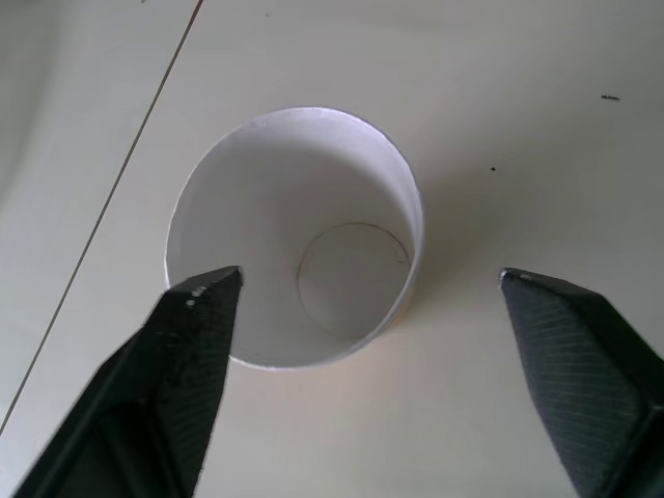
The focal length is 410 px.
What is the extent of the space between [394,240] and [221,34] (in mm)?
162

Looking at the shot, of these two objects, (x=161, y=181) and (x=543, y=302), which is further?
(x=161, y=181)

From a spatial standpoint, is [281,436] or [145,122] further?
[145,122]

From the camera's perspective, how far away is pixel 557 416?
0.078 metres

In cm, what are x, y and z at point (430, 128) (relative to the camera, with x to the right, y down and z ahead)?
(4.6, -5.8, 19.2)

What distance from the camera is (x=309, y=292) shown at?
0.196 m

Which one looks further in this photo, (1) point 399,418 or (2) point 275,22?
(2) point 275,22

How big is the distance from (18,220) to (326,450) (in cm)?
23.7

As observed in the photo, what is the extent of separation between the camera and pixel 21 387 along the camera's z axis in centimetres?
23.4

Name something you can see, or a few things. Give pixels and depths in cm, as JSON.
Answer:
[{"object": "cup", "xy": [302, 259], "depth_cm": 19.8}]

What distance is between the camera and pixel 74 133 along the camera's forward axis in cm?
25.7

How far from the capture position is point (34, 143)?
26.4 cm

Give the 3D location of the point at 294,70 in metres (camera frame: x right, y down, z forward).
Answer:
(-0.020, -0.097, 0.219)

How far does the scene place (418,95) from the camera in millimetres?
196

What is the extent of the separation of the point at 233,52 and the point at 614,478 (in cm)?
24.8

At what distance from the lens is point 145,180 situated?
0.235 meters

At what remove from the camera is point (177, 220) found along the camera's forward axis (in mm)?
127
